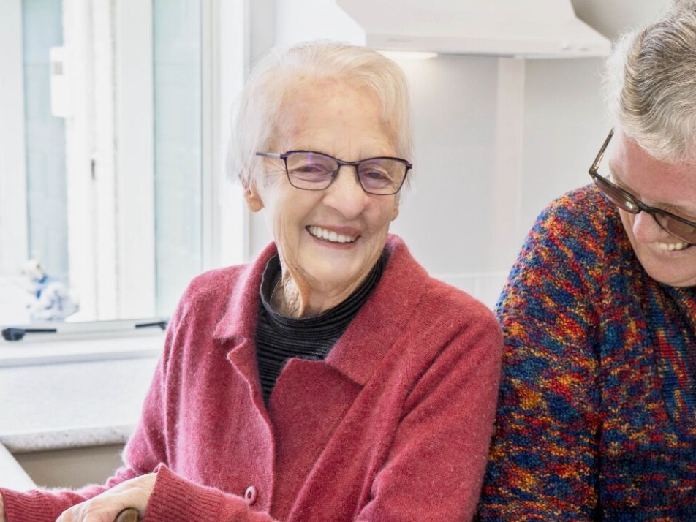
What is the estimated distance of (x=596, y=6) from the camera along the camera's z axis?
3.05 meters

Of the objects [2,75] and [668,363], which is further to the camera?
[2,75]

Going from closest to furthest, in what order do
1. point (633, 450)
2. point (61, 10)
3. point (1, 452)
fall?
point (633, 450) → point (1, 452) → point (61, 10)

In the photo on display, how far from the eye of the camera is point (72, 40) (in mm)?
3102

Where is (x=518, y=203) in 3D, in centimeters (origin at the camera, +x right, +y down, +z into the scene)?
(45, -15, 334)

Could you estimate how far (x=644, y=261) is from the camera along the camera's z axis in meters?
1.14

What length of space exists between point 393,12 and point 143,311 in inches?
40.5

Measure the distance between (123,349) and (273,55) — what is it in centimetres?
196

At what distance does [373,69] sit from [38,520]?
0.50 meters

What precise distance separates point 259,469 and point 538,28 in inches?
78.0

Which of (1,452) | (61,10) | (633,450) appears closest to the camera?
(633,450)

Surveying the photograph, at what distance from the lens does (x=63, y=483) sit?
243 centimetres

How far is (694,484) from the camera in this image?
112 centimetres

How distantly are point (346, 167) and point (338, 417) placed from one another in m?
0.23

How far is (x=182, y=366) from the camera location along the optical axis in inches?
49.4

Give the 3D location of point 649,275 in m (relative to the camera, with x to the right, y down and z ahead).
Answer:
(0.28, 0.01, 1.15)

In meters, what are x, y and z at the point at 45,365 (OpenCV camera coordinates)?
(-0.69, 0.24, 2.97)

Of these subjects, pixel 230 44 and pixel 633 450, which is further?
pixel 230 44

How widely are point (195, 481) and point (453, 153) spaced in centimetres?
215

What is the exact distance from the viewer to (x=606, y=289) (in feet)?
3.78

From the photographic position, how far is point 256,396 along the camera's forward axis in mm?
1172

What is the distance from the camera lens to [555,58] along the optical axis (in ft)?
10.3

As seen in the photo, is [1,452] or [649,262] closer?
[649,262]
